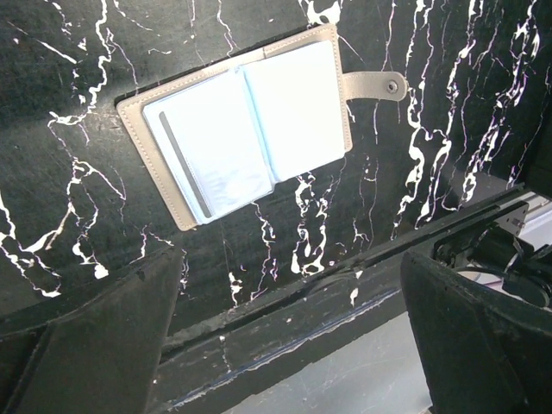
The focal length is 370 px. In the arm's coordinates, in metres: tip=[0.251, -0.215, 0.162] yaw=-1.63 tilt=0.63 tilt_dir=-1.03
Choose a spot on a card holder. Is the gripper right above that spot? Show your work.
Card holder: at (239, 125)
Where the gripper would land: (189, 150)
Gap right in the picture ≈ 0.037 m
Gap up in the picture ≈ 0.010 m
Picture right, in the arm's axes = (cos(yaw), sin(yaw)) = (cos(-1.63), sin(-1.63)) = (-0.059, -0.998)
Picture up, in the arm's axes = (-sin(yaw), cos(yaw)) = (0.998, -0.059)
Move = gap right × picture right + gap up × picture up = 0.037 × (-0.059, -0.998) + 0.010 × (0.998, -0.059) = (0.008, -0.038) m
Goal = tip + move = (0.251, -0.215) + (0.008, -0.038) = (0.259, -0.253) m
Length of the move = √(0.008² + (-0.038)²) = 0.039 m
Lined up (within 0.02 m)? 0.039 ≥ 0.02, so no
